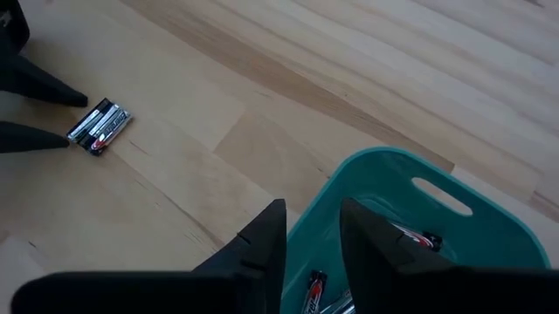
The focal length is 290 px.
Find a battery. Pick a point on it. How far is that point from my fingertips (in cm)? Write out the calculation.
Where the fingertips would meet: at (309, 207), depth ≈ 10.9 cm
Battery: at (106, 120), depth ≈ 22.8 cm
Forward = object depth - fingertip depth = 22.8 - 10.9 = 11.9 cm
Right of the fingertips ≈ -15.2 cm
Down from the fingertips ≈ -4.9 cm
Total distance = √(forward² + right² + down²) = √(11.9² + (-15.2)² + (-4.9)²) = 19.9 cm
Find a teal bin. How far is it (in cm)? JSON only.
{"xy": [490, 240], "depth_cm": 14.5}
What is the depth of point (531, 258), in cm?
12.8
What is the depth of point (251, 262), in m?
0.059
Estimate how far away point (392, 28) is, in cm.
23.7
